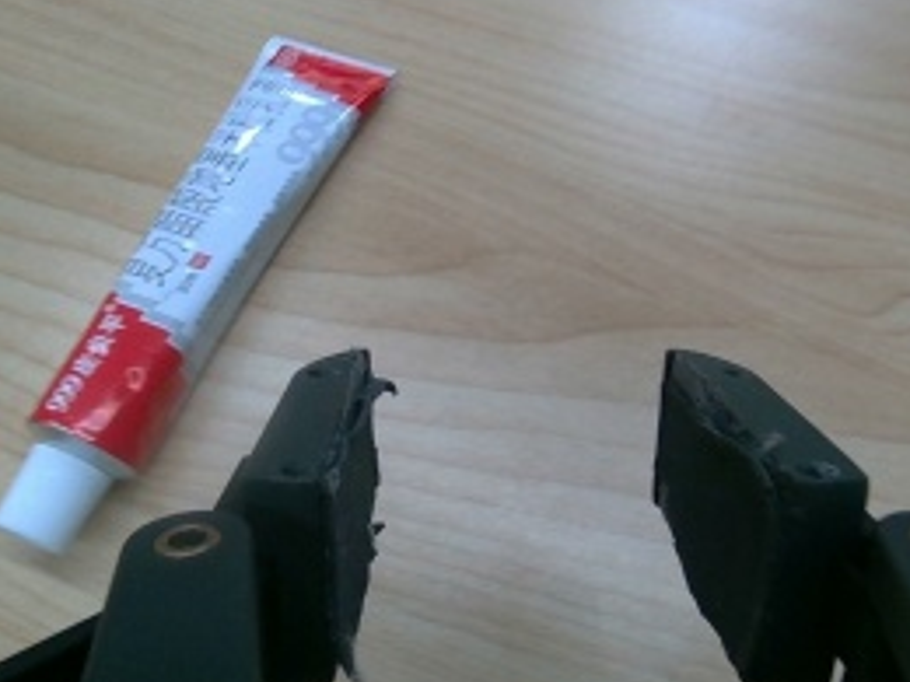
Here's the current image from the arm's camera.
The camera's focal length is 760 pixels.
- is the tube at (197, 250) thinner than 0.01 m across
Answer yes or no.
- no
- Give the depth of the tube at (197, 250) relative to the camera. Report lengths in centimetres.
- roughly 15.2 cm
